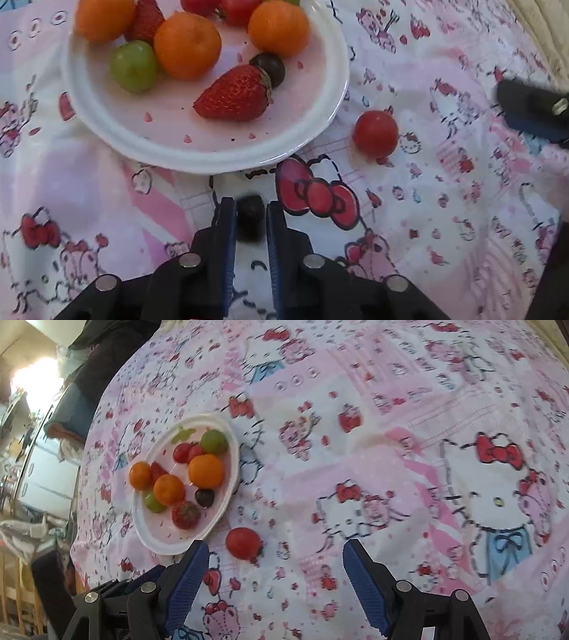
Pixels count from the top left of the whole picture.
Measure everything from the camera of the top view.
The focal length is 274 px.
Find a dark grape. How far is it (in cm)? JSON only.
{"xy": [250, 217], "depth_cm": 13.8}
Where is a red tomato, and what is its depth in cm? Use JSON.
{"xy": [375, 134], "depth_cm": 16.1}
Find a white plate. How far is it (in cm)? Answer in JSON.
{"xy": [318, 116], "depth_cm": 16.2}
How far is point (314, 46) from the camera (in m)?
0.20
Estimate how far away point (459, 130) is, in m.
0.19
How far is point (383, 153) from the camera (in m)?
0.17
